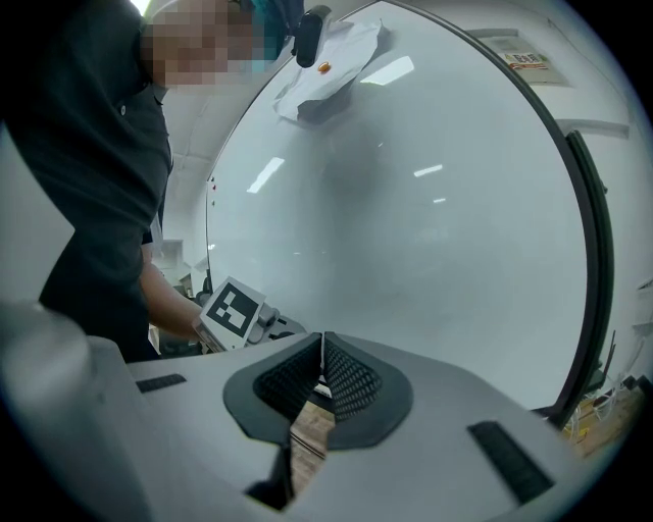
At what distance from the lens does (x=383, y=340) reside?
0.18 m

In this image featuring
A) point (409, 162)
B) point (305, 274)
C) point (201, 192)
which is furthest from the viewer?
point (201, 192)

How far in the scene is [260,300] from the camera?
0.20 m

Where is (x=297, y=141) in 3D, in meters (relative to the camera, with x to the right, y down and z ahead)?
(-0.059, -0.230, 0.253)

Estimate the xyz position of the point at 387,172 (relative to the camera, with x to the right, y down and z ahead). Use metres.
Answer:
(0.071, -0.104, 0.163)

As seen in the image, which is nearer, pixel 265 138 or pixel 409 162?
pixel 409 162

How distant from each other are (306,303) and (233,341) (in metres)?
0.14

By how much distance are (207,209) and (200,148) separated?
2150mm

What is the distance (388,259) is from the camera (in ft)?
0.57

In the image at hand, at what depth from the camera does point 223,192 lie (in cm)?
54.4

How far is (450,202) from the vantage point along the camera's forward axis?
12.6cm

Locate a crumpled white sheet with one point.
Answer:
(332, 62)

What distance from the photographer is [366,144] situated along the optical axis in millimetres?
173

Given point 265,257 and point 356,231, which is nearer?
point 356,231

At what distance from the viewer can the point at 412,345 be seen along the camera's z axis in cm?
15.8

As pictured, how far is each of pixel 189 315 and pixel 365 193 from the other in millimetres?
329

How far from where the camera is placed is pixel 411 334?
6.26 inches

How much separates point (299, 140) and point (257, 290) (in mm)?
362
